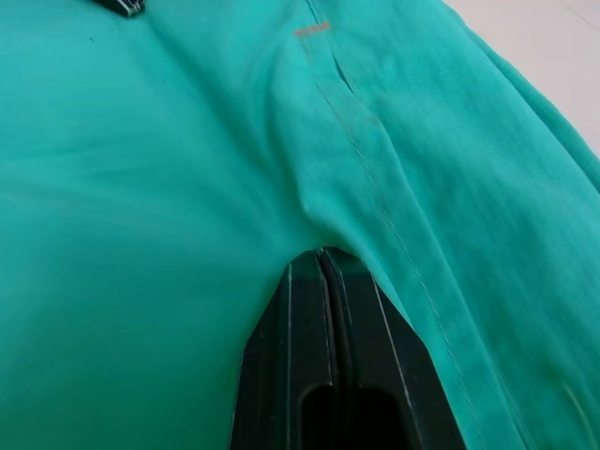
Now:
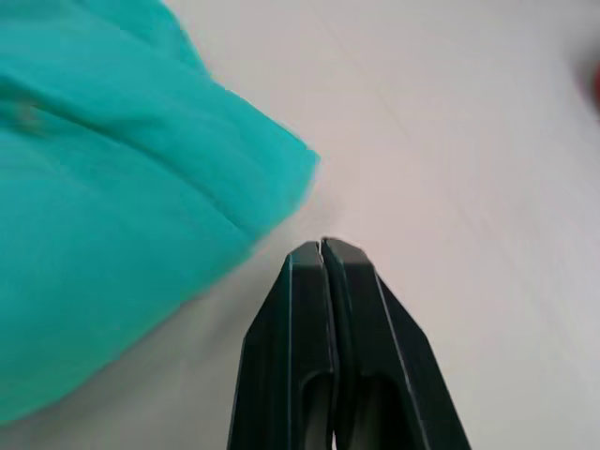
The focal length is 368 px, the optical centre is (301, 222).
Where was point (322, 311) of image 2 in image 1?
on the gripper
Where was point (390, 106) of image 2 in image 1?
out of view
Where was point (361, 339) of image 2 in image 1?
on the gripper
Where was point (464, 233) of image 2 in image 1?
out of view
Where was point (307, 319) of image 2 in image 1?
on the gripper
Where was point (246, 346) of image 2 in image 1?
on the gripper
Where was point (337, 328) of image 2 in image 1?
on the gripper
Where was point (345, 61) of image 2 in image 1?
out of view
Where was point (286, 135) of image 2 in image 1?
out of view
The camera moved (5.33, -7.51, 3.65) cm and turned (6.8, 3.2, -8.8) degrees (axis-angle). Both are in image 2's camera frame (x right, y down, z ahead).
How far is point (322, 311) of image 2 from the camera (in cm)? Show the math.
In image 1: it moves with the camera, so can't triangulate
Depth by eye ≈ 6.4 cm
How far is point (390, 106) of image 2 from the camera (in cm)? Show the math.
In image 1: out of view, so can't triangulate
Depth by eye ≈ 17.9 cm
